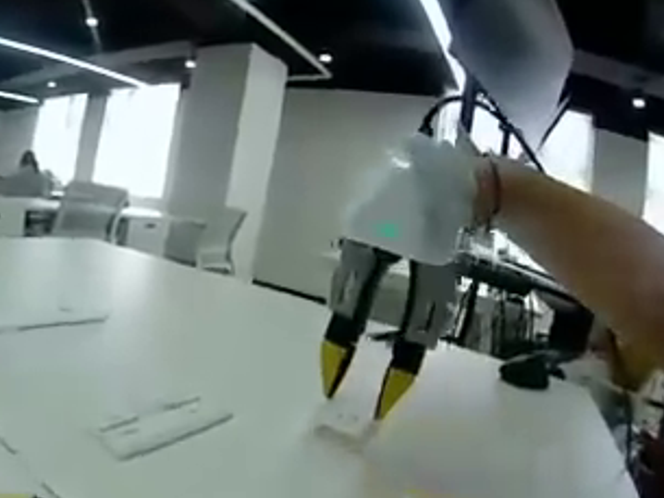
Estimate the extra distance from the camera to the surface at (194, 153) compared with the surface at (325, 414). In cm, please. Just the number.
395.7

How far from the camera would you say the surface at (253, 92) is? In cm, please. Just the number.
428.6

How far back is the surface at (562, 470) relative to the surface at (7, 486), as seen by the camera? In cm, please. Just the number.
20.8

